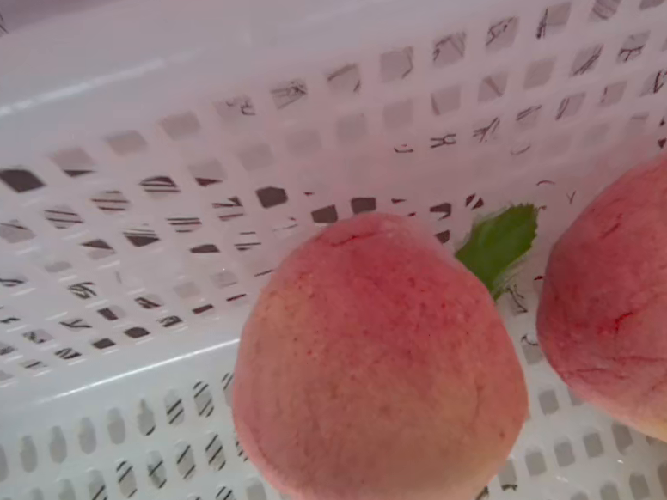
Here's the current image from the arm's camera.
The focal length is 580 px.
**Question:** Need depth of pixel column 167, row 449 from the camera. Give it in inches. Answer in JSON.
**Answer:** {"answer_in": 7}

**Question:** From the camera, how far is the white basket located at column 187, row 93, in inches? Answer in JSON.
**Answer:** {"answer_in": 4}

**Question:** How far is pixel column 113, row 457 from me, looking through this camera, in inches? Answer in JSON.
**Answer:** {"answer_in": 7}

**Question:** Find the depth of pixel column 570, row 45. Give it in inches. Answer in JSON.
**Answer:** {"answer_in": 5}

**Question:** Report the depth value at pixel column 328, row 169. Give it in inches. Answer in JSON.
**Answer:** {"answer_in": 5}

